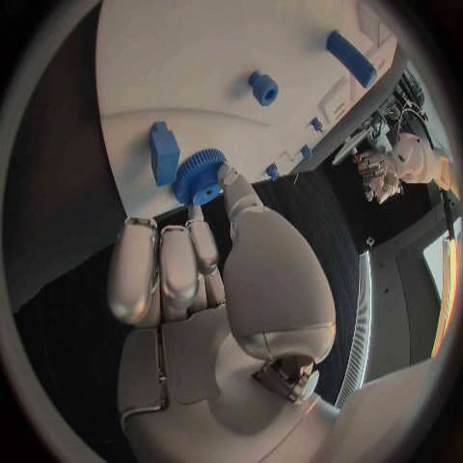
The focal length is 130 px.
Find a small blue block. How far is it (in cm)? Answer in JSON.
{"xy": [163, 151], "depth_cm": 6.0}
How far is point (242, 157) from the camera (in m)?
0.154
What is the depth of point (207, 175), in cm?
11.7
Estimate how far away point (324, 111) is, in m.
0.131
